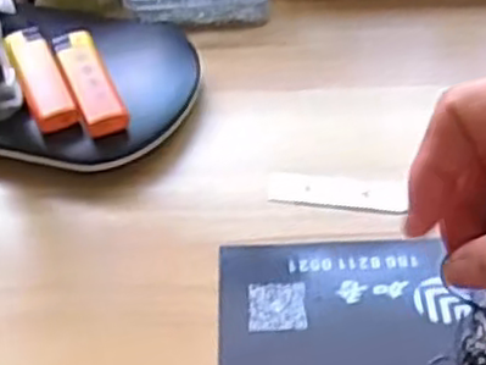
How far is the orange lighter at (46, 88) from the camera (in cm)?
48.0
